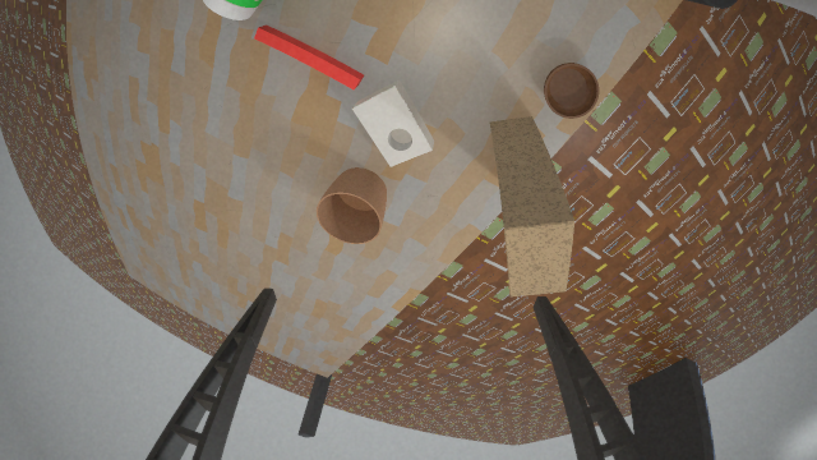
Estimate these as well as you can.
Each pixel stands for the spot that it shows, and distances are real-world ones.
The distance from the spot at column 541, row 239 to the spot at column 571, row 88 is 17.7 cm.
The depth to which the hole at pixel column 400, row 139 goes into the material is 1.7 cm.
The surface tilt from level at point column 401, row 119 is 0°.
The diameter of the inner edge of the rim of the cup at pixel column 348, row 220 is 7.3 cm.
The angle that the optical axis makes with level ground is 46°.
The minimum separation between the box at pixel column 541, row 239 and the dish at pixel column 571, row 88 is 2.1 cm.
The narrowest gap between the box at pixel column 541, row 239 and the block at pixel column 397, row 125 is 6.2 cm.
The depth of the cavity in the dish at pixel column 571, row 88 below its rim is 1.4 cm.
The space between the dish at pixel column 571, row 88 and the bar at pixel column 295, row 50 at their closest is 17.5 cm.
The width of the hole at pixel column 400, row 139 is 2.6 cm.
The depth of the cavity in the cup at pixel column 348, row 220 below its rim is 5.5 cm.
